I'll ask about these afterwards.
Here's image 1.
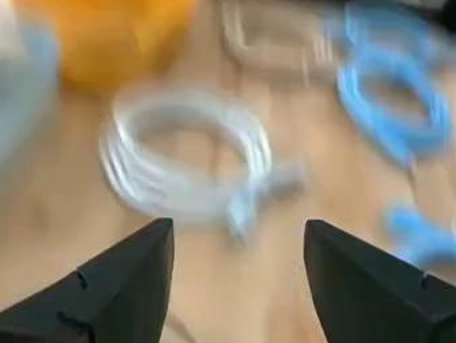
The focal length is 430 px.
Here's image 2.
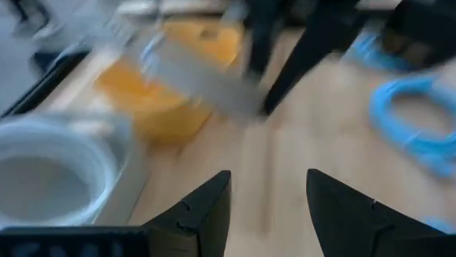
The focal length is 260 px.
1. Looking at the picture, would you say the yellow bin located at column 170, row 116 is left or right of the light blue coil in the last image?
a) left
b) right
a) left
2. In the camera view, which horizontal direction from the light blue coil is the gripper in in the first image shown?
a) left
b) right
a) left
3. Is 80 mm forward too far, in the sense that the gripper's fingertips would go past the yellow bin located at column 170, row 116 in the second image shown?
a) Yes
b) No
b) No
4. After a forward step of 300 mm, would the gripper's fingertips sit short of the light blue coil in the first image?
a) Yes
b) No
b) No
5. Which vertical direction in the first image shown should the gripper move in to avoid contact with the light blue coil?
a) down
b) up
b) up
